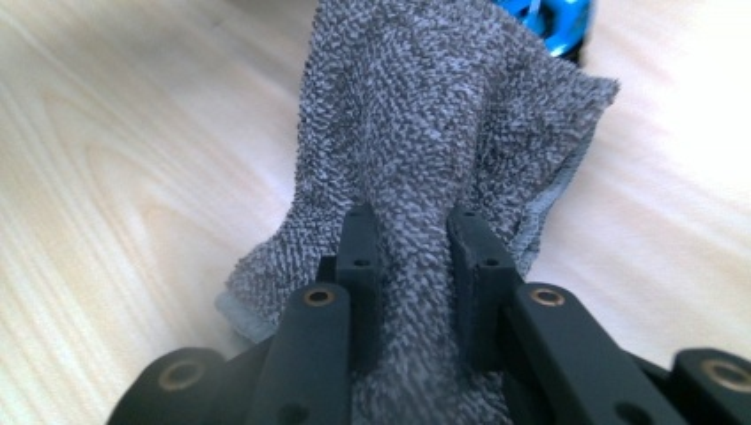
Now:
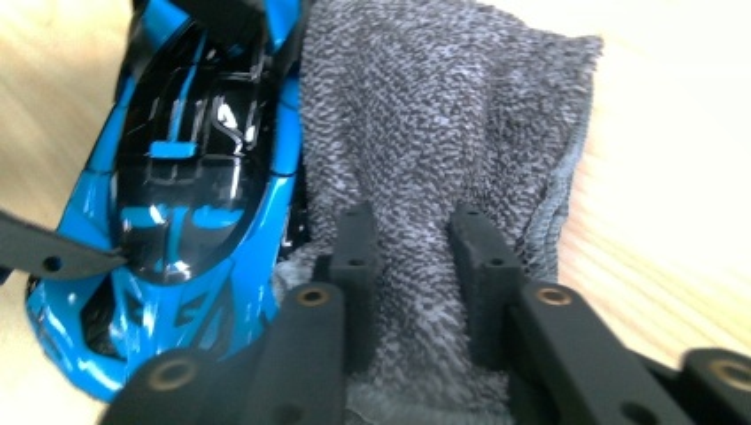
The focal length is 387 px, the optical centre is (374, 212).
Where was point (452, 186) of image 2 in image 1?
moved
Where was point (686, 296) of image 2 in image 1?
out of view
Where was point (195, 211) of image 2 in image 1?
out of view
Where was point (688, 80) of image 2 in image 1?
out of view
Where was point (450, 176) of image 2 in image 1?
moved
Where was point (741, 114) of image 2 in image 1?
out of view
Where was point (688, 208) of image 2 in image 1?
out of view
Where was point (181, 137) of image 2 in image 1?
out of view
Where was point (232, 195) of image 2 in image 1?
out of view
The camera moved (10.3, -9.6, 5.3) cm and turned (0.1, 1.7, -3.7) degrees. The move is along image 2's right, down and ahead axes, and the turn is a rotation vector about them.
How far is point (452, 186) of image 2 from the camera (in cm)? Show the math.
Same point in image 1: it moved, so can't triangulate
Depth by eye ≈ 8.8 cm
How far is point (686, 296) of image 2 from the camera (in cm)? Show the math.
Same point in image 1: out of view, so can't triangulate
Depth by eye ≈ 11.7 cm
